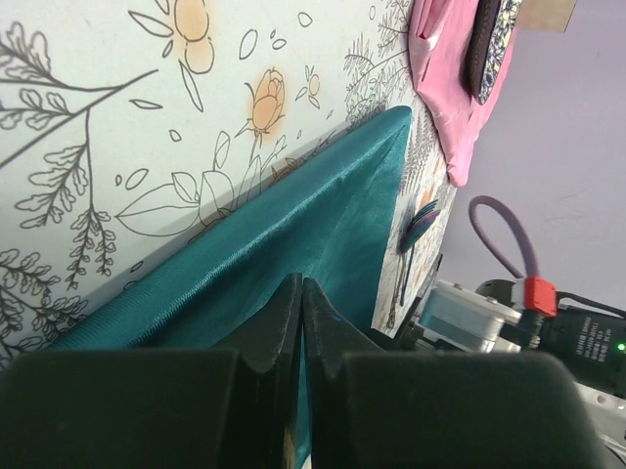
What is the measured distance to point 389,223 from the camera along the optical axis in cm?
24.6

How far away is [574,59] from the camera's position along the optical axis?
638mm

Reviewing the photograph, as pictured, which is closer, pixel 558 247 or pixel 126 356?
pixel 126 356

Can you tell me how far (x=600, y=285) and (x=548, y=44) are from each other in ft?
1.540

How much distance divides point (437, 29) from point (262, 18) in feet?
0.455

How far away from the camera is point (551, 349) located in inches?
11.09

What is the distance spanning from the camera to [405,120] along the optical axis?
0.200 metres

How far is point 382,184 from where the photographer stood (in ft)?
0.708

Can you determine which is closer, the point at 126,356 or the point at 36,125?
the point at 126,356

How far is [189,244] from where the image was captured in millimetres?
107

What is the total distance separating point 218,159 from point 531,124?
0.767 metres

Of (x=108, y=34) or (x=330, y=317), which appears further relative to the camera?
(x=330, y=317)

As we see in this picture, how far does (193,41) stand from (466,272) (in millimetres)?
904

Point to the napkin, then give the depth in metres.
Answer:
[324,225], 0.172 metres

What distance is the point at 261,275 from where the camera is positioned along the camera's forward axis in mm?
135

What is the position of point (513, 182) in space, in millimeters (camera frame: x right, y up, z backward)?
(413, 111, -757)

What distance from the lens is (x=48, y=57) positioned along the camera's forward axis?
6.2cm

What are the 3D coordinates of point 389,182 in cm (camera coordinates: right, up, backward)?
(4.8, 3.2, -22.0)
